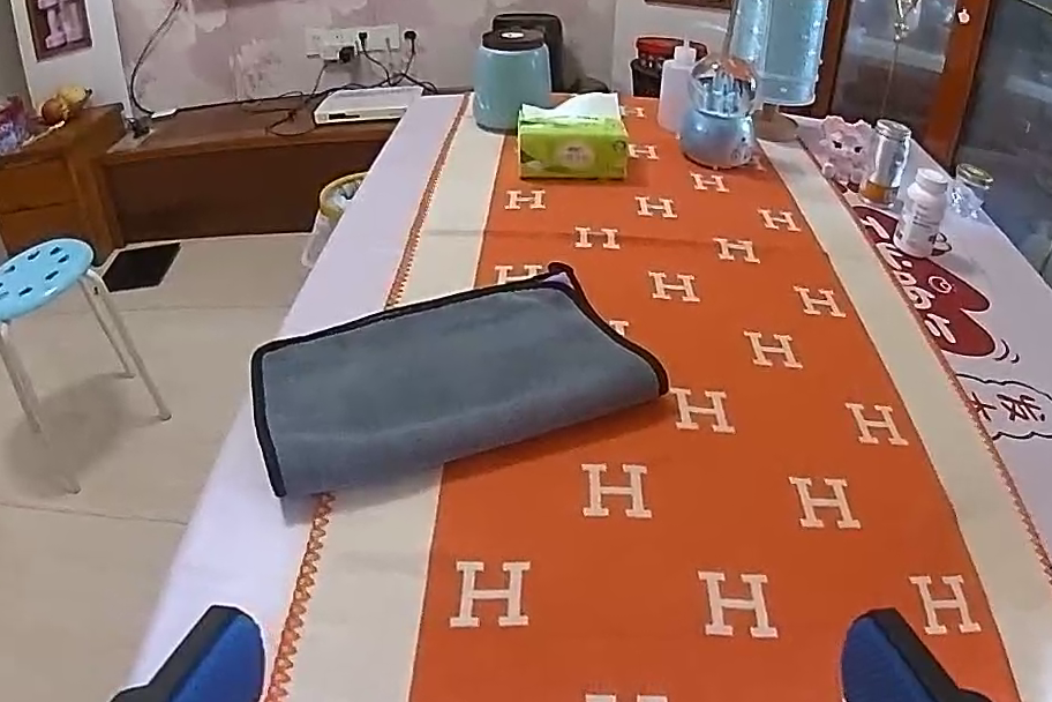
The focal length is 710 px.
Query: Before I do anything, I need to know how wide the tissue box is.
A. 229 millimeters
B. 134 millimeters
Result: B
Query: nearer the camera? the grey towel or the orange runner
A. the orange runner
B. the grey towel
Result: A
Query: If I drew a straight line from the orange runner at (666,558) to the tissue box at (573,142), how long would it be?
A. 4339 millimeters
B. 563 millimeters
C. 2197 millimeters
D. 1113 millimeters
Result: B
